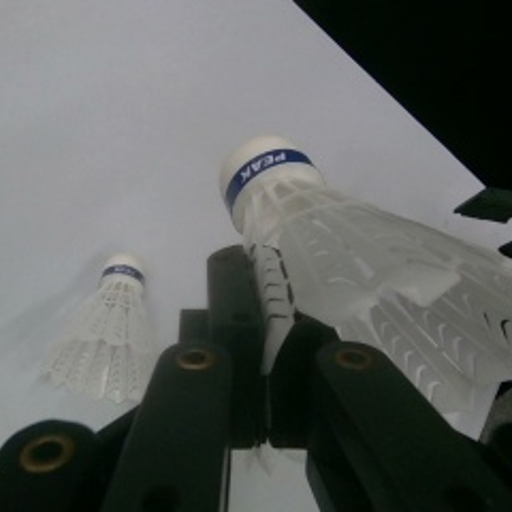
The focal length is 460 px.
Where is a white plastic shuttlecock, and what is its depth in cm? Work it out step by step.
Pixel: (114, 340)
Opposite edges: (89, 393), (138, 265)
Size in pixels = sqrt((138 - 89)^2 + (393 - 265)^2) = 137 px
Actual size: about 7.7 cm
Distance from the camera = focal length * actual size / size in pixels = 460 * 7.7 / 137 = 25.9 cm
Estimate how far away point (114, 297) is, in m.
0.256
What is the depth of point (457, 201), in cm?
43.8
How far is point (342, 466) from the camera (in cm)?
6.6
